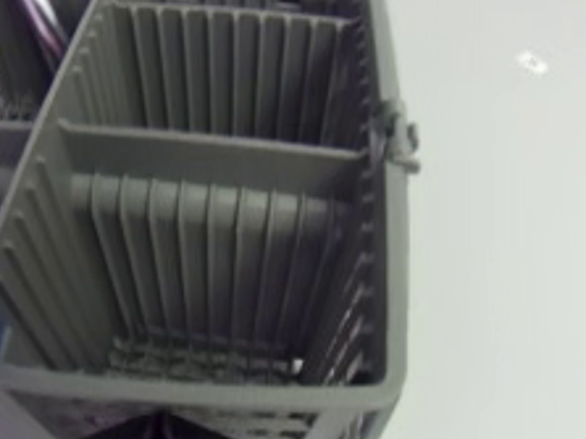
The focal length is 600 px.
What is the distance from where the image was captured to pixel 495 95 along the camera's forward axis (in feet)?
1.050

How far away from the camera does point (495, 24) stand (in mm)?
363

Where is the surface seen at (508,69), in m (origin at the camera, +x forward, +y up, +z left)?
(0.336, 0.090, -0.132)

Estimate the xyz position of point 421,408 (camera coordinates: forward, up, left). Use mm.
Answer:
(213, -69, -50)

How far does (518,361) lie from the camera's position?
228 mm

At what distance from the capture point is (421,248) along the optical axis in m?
0.254

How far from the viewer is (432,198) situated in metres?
0.271

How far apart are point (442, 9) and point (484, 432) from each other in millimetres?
265

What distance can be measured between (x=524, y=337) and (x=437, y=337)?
0.133 feet

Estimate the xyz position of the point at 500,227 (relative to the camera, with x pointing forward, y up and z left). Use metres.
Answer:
(0.266, -0.002, -0.097)

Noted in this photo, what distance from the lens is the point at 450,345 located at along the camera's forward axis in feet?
0.751

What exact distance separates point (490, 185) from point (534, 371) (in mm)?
94

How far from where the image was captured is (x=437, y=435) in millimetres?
207

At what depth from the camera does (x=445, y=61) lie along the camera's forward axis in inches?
13.04

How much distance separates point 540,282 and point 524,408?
0.197ft

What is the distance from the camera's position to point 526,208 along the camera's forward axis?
0.275 metres
